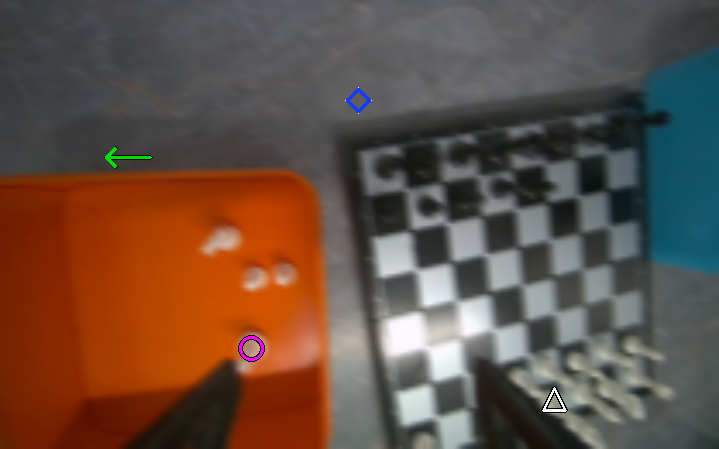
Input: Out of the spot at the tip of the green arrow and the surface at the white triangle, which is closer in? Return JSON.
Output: {"estimate": "spot at the tip of the green arrow"}
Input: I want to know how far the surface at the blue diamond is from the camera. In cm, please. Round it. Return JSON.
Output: {"estimate_cm": 20}
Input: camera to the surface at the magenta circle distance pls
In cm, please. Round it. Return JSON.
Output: {"estimate_cm": 19}
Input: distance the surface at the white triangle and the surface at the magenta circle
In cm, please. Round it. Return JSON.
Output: {"estimate_cm": 27}
